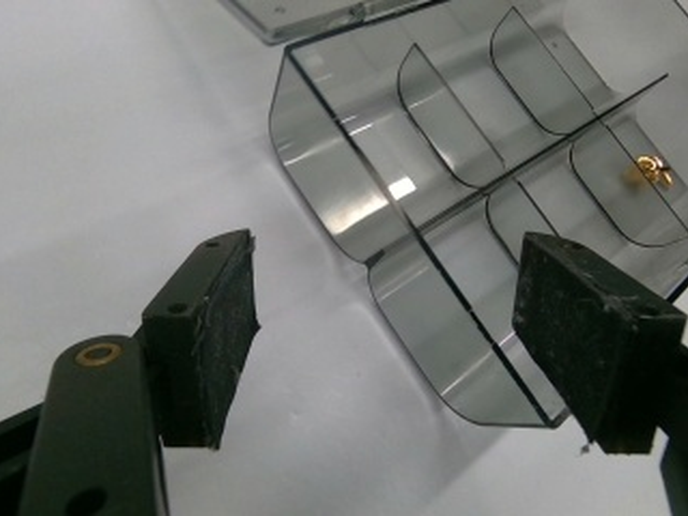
The spot at pixel 63,127 is at a depth of 6 inches.
The spot at pixel 674,181 and the spot at pixel 13,35 sit about 11 inches from each other.
Depth-wise, of the spot at pixel 181,454 and the spot at pixel 13,35, the nearer is the spot at pixel 181,454.
From the viewpoint of this photo, the spot at pixel 674,181 is 9 inches away.
